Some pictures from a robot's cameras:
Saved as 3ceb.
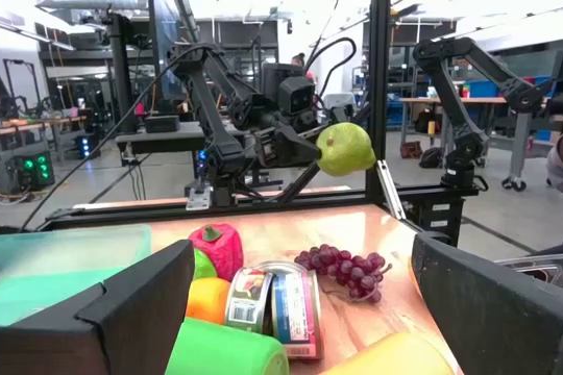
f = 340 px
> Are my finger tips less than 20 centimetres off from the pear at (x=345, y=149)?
no
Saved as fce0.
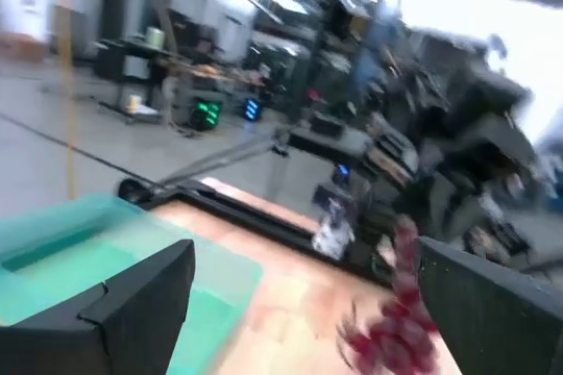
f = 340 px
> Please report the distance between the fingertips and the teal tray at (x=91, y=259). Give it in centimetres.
approximately 41.1 centimetres
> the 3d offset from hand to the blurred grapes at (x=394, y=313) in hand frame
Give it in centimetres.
10.1 centimetres to the right; 15.3 centimetres down; 15.4 centimetres forward
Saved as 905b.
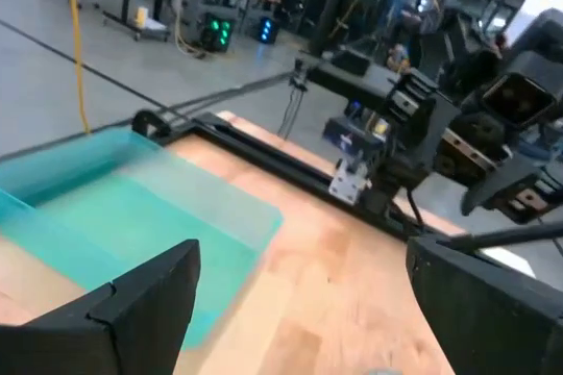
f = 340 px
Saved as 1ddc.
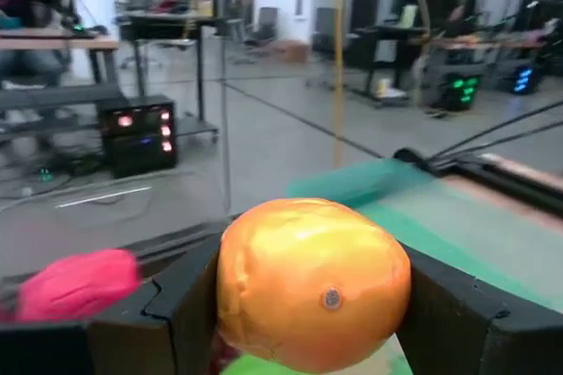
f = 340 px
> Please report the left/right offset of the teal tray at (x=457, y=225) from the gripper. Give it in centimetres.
21.8 centimetres to the right
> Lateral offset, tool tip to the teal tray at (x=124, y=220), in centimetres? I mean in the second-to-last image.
19.0 centimetres to the left
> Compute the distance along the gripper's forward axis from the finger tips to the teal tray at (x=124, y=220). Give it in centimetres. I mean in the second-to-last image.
approximately 27.7 centimetres
